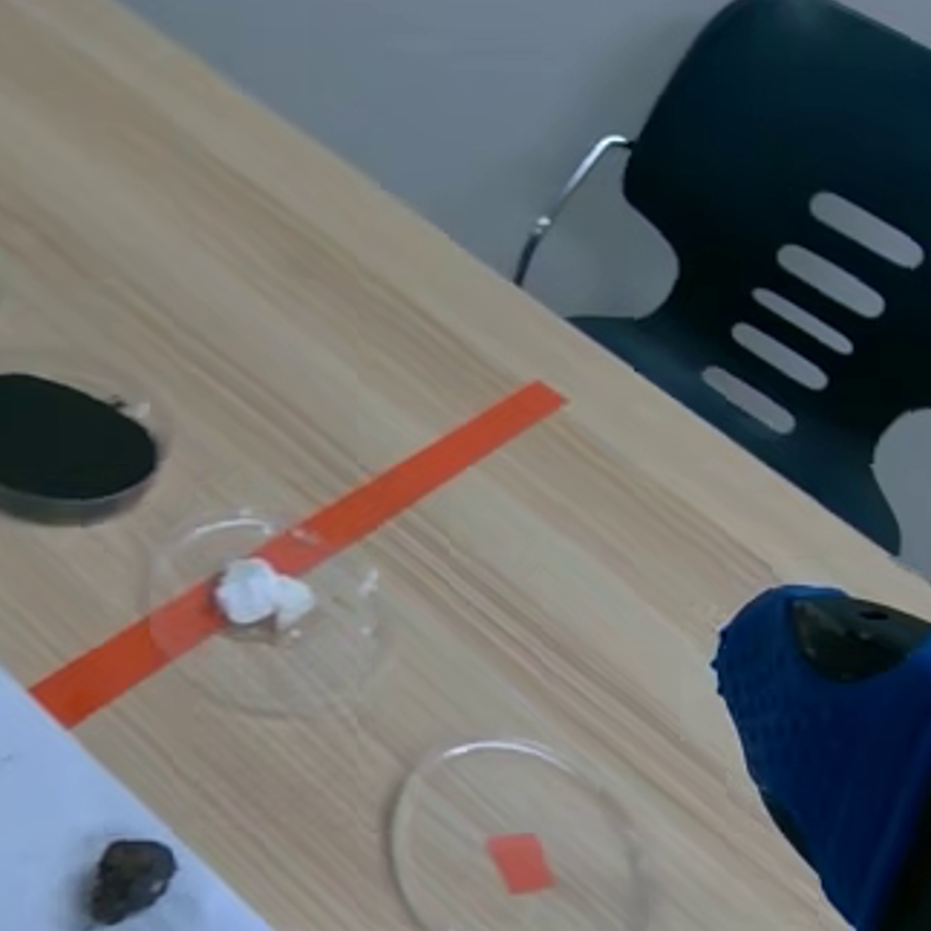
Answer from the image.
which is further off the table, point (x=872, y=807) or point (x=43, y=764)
point (x=872, y=807)
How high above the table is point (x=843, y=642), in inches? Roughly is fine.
10 inches
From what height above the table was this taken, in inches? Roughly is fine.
12 inches
